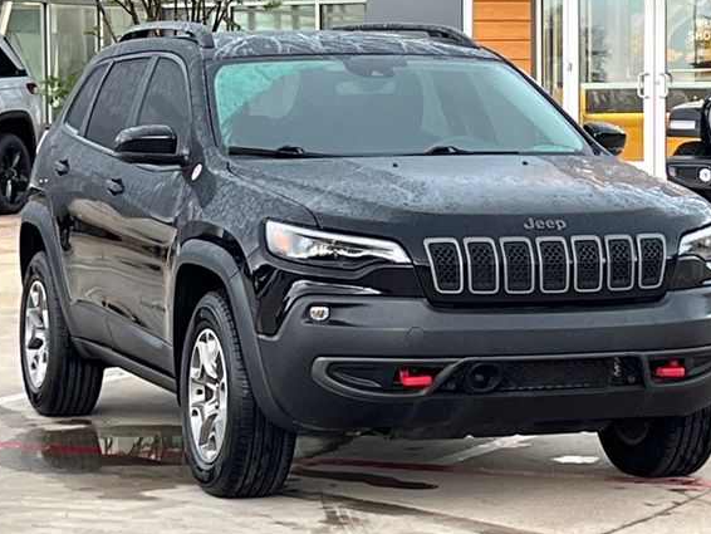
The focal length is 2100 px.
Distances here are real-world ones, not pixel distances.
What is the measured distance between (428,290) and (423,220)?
0.25 m

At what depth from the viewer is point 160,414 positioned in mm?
9547

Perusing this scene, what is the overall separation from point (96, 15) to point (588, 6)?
920cm

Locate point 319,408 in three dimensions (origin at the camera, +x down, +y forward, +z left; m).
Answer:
(0.47, 6.92, 0.12)

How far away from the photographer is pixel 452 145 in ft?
26.4

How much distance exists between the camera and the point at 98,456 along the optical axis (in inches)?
329

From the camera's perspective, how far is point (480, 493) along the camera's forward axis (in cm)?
748

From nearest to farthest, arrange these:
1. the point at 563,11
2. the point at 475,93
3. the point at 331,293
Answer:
the point at 331,293 < the point at 475,93 < the point at 563,11

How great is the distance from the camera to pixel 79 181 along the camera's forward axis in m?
8.92

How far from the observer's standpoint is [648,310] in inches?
278

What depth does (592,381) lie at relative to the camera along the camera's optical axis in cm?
700

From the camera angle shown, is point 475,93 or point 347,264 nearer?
point 347,264

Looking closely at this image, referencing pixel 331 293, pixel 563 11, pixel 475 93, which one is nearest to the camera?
pixel 331 293

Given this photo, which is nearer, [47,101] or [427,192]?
[427,192]

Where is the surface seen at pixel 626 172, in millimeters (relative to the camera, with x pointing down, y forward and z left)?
(-350, 7793, -1005)

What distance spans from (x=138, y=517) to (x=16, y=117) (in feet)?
50.8

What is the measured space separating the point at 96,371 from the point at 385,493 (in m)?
2.25

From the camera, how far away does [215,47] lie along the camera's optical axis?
27.3 ft

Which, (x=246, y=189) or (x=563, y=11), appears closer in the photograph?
(x=246, y=189)

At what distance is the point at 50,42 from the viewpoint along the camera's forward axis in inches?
1183

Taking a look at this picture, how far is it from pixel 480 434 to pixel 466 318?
0.47 m

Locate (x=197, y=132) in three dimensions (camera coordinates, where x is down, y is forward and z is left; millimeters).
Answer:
(-509, 7948, 597)

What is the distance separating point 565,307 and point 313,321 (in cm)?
85
